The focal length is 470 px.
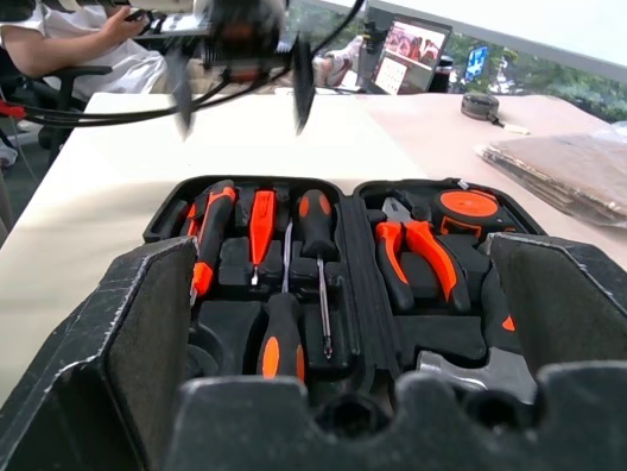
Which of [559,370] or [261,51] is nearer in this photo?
[559,370]

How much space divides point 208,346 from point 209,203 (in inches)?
5.66

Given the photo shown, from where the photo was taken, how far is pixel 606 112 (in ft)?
2.891

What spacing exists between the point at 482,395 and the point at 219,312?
0.231 m

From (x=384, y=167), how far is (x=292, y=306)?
30.3cm

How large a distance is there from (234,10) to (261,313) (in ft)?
0.645

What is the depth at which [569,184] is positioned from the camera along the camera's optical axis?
45.8 centimetres

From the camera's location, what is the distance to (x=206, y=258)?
31.2 centimetres

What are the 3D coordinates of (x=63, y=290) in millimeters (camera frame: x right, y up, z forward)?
(-169, -37, 314)

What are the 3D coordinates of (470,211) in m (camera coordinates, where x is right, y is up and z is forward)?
(0.127, 0.020, 0.378)

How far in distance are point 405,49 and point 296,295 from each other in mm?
892

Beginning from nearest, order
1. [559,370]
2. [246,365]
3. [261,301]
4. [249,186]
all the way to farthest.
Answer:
[559,370]
[246,365]
[261,301]
[249,186]

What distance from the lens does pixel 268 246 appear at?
340mm

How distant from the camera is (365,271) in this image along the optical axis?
0.309 meters

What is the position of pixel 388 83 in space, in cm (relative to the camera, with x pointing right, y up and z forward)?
(17.6, 35.5, 109.4)

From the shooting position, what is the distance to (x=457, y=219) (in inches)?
14.37

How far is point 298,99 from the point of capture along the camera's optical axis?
361 millimetres

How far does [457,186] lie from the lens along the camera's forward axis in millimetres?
419

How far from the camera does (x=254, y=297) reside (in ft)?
0.976

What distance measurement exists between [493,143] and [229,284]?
15.99 inches

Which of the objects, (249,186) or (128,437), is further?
(249,186)

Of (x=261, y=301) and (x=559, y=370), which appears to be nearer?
(x=559, y=370)

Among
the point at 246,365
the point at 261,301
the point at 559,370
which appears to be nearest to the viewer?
the point at 559,370
